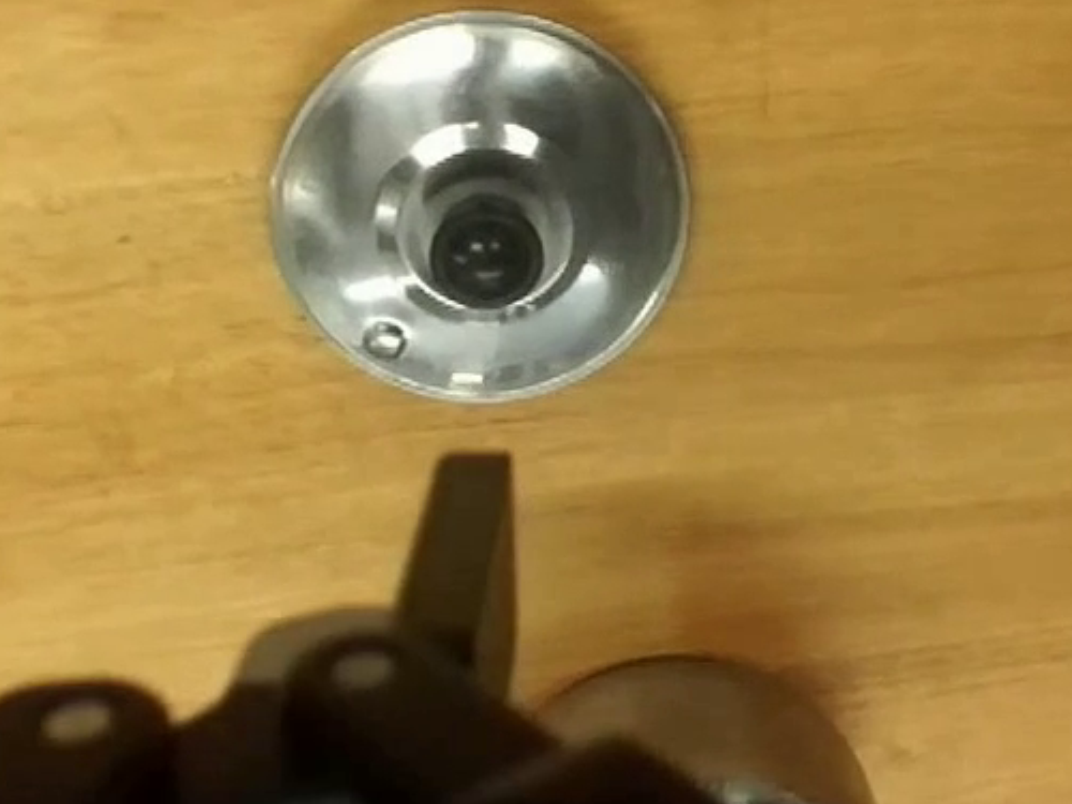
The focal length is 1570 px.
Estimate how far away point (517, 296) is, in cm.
34.4
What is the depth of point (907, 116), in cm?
36.9
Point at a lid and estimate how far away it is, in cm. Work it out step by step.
Location: (584, 174)
Endpoints: (271, 206), (689, 206)
Apparent span = 689 − 271 = 418 px
Physical span ≈ 9.4 cm
Depth = focal length × physical span / apparent span = 1570 × 9.4 / 418 = 35.3 cm
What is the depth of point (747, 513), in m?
0.412
